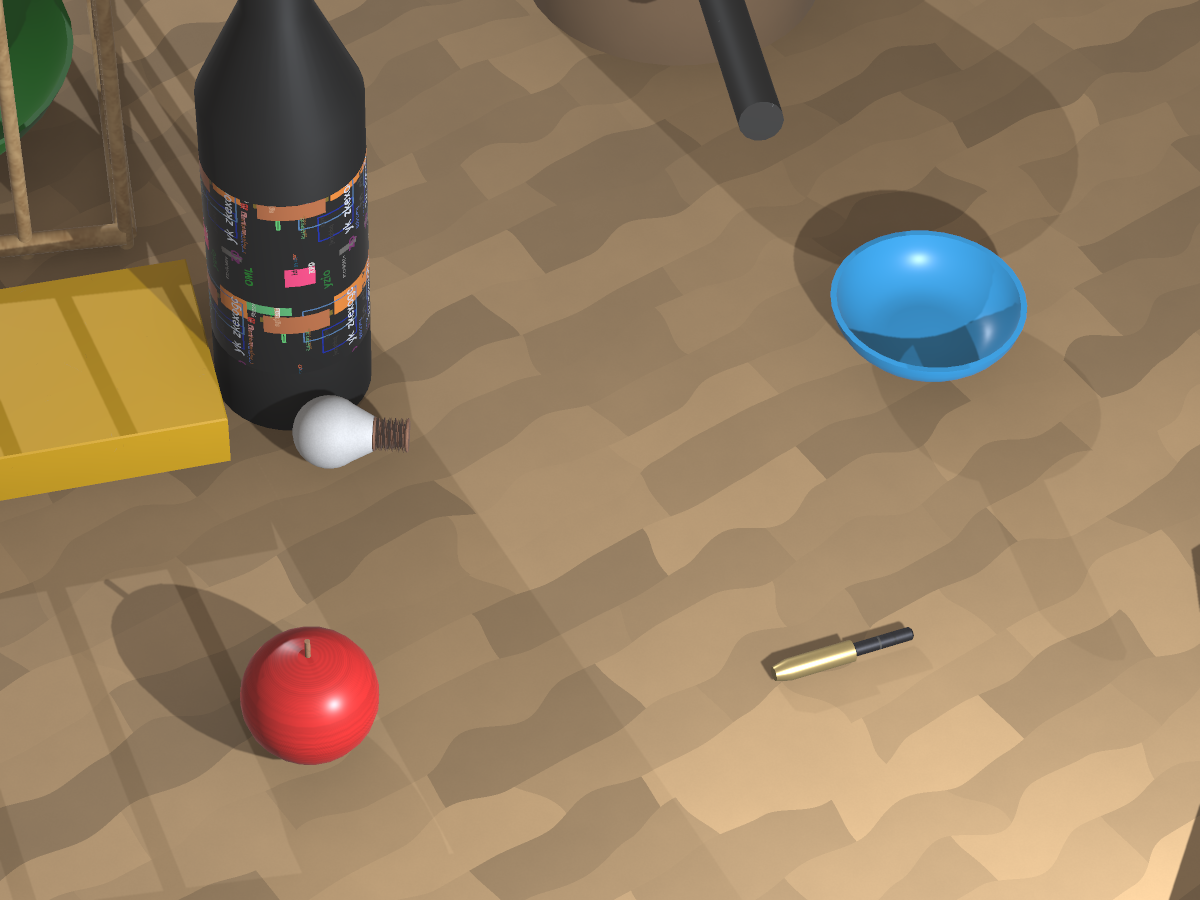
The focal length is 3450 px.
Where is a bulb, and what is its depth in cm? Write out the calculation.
Location: (344, 432)
Endpoints: (293, 432), (409, 432)
Apparent size = 409 - 293 = 116 px
True size ≈ 5.4 cm
Depth = focal length · true size / apparent size = 3450 · 5.4 / 116 = 160.6 cm
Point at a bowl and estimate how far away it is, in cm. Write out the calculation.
Location: (928, 305)
Endpoints: (832, 306), (1026, 306)
Apparent size = 1026 - 832 = 194 px
True size ≈ 9.5 cm
Depth = focal length · true size / apparent size = 3450 · 9.5 / 194 = 168.9 cm
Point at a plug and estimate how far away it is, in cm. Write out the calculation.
Location: (835, 655)
Endpoints: (772, 674), (912, 632)
Apparent size = √((912 - 772)² + (674 - 632)²) = 146 px
True size ≈ 6.9 cm
Depth = focal length · true size / apparent size = 3450 · 6.9 / 146 = 163.0 cm
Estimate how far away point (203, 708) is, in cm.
154.4
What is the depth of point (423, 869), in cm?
149.0
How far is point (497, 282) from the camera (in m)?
1.726
